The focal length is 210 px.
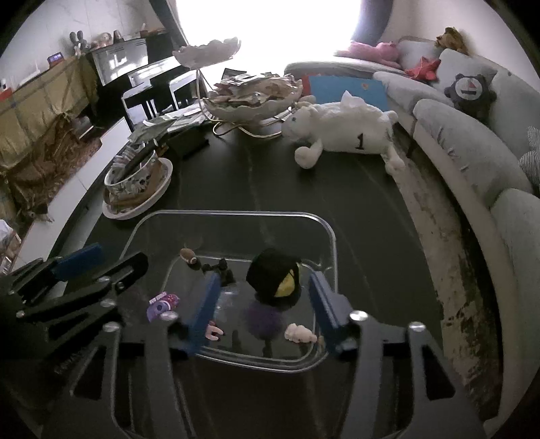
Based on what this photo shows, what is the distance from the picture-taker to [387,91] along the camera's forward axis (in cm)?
102.6

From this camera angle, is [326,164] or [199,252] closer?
[199,252]

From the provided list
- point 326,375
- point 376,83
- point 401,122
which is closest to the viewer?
point 326,375

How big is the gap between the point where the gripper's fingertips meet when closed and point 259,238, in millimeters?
118

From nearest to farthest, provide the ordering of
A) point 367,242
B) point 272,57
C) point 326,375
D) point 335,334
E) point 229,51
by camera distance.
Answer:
1. point 335,334
2. point 326,375
3. point 367,242
4. point 229,51
5. point 272,57

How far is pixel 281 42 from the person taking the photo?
1678mm

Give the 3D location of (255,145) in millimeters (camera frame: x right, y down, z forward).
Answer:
(-23, -189, 500)

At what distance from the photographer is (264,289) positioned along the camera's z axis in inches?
8.53

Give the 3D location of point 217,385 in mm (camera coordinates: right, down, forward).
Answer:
(-56, 196, 184)

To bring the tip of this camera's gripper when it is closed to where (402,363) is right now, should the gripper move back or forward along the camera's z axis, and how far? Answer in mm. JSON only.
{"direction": "back", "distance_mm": 80}

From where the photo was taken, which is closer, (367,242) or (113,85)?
(367,242)

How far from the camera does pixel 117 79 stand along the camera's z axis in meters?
1.007

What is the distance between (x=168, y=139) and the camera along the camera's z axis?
49.9cm

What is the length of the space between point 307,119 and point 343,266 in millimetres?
315

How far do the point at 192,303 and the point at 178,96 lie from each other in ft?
7.787

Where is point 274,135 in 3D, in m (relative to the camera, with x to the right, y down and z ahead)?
(0.027, -0.225, 0.518)

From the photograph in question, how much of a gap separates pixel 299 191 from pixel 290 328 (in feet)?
0.787

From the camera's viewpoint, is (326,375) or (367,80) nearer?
(326,375)

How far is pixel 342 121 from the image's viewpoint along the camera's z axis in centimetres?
38.7

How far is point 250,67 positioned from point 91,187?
2.128m

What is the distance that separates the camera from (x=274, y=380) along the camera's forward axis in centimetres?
18.4

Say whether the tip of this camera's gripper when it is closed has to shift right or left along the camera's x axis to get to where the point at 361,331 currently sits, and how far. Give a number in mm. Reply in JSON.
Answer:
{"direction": "right", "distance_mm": 35}

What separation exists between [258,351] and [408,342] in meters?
0.201

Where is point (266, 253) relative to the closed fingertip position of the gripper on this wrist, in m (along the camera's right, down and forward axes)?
(0.001, 0.000, 0.094)

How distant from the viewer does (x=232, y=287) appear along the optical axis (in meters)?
0.268

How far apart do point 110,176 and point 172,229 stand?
326 mm

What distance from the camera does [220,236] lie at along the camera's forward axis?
260 mm
